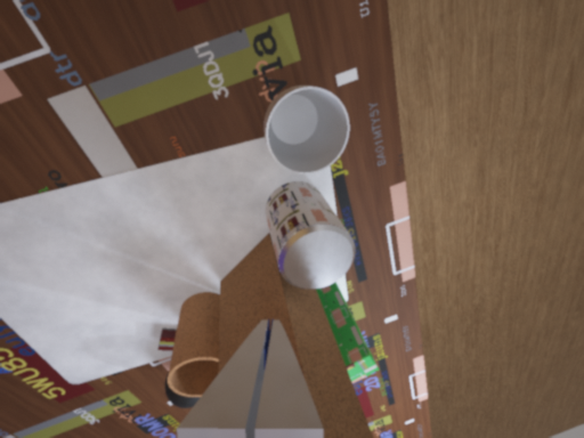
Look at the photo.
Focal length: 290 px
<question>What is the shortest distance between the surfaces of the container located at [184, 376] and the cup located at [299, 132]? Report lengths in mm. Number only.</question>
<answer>213</answer>
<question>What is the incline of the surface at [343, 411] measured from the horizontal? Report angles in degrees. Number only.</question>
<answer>90</answer>
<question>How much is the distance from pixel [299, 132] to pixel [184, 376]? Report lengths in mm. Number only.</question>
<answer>316</answer>
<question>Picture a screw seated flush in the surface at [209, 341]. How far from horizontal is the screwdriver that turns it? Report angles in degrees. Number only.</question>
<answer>0</answer>
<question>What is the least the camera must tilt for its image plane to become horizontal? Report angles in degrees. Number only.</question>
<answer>31</answer>
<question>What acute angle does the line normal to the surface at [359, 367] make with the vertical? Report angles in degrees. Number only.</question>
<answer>1</answer>
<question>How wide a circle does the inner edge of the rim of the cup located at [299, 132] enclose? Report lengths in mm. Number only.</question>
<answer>72</answer>
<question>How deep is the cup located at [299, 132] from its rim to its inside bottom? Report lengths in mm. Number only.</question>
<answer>61</answer>
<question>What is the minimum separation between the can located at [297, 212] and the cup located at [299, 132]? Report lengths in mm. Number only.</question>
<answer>31</answer>
